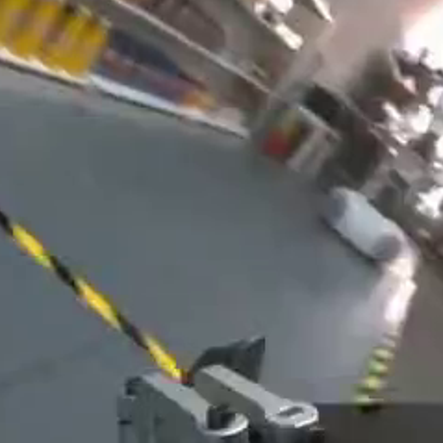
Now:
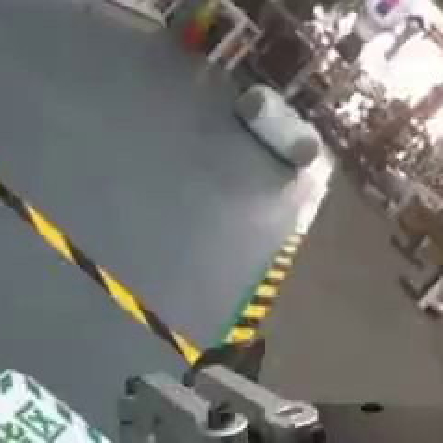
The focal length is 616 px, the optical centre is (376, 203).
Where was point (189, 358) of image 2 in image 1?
out of view
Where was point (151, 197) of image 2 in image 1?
[251, 313]
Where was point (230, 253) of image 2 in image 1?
[329, 362]
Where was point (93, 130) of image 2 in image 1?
[196, 252]
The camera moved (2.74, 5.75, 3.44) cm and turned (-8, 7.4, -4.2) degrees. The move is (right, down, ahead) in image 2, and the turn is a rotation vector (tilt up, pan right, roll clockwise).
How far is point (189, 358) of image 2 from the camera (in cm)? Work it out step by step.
In image 1: out of view, so can't triangulate
Depth ~ 124.4 cm
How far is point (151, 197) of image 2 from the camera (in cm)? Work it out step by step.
In image 1: (251, 313)
Lens distortion: small
With the camera's turn undone = (251, 313) rotated by (8, -7.4, 4.2) degrees = (163, 216)
Shift in y = 216 - 197 = 19 px
Pixels from centre = 216 - 203 = 13 px
Depth = (focal length * move down - pixels from centre * move ahead) / shift = (616 * 5.75 - 13 * 3.44) / 19 = (3542 - 44.72) / 19 = 3497.28 / 19 = 184.1 cm
